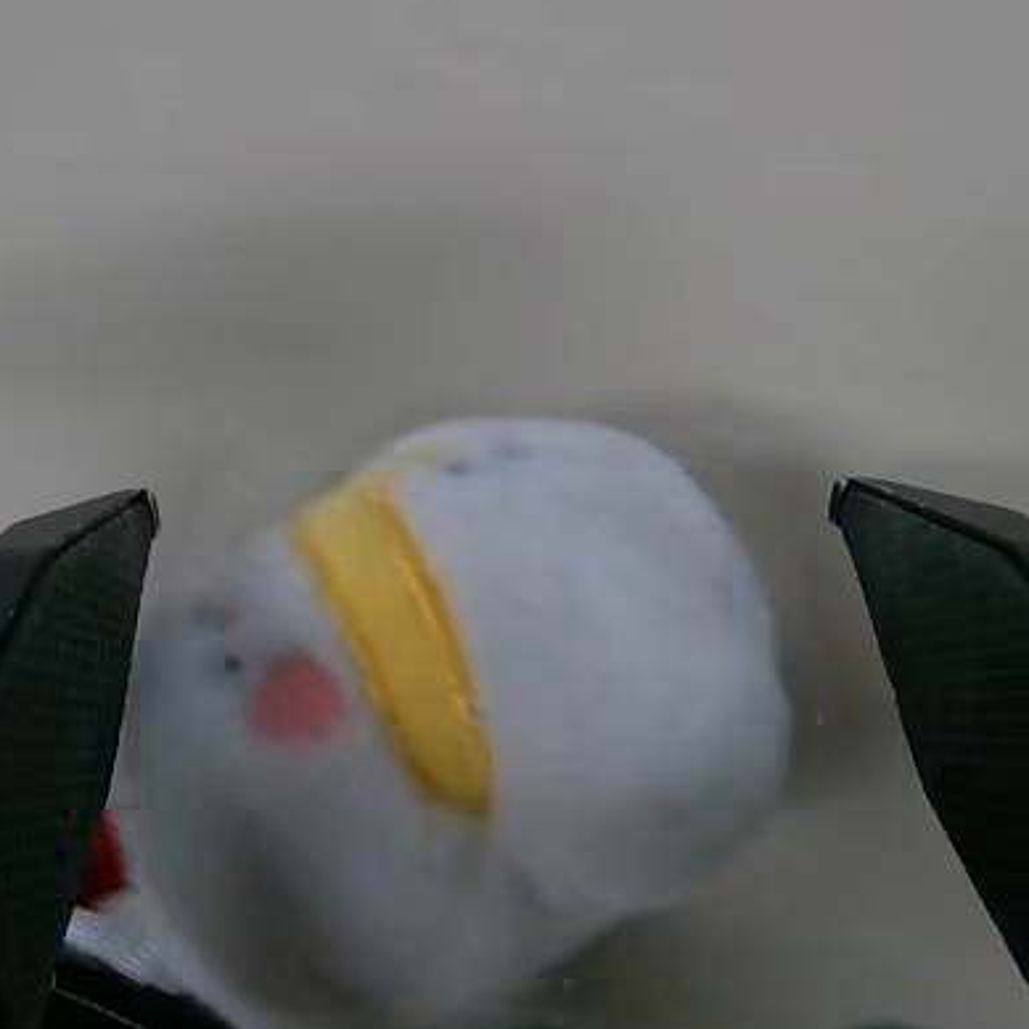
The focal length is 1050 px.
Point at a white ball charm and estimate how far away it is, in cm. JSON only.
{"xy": [474, 723], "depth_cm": 8.5}
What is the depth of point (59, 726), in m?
0.075
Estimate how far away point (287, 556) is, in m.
0.097
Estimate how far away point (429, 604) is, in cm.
9.0
